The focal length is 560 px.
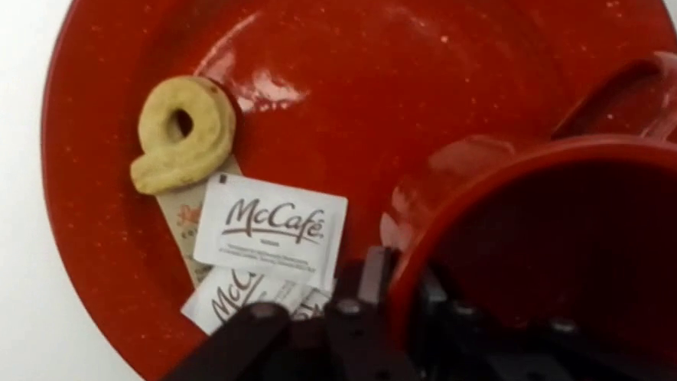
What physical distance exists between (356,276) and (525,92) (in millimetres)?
132

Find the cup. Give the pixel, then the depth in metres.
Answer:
(602, 239), 0.206 metres

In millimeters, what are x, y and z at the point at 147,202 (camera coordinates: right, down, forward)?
(-90, 5, 257)

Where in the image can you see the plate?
[374,47]

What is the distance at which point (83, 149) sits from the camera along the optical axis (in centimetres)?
24.1

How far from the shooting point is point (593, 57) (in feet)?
0.77

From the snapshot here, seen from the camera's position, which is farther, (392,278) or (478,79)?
(478,79)

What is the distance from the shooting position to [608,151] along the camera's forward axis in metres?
0.14

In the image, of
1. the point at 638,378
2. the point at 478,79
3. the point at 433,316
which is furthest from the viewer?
the point at 478,79

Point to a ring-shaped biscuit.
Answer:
(183, 132)

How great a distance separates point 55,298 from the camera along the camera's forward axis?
280 millimetres

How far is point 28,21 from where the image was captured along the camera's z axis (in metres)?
0.25

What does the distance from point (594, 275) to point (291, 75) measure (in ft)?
0.47

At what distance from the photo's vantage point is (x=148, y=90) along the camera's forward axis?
0.24 meters

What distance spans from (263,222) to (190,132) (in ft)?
0.17

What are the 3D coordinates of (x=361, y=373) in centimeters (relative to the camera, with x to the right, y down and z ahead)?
(0.4, 3.3, 9.9)

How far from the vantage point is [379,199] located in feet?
0.85

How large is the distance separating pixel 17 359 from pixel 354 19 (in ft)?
0.82

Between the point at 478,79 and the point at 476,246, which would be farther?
the point at 478,79

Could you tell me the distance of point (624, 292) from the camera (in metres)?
0.20
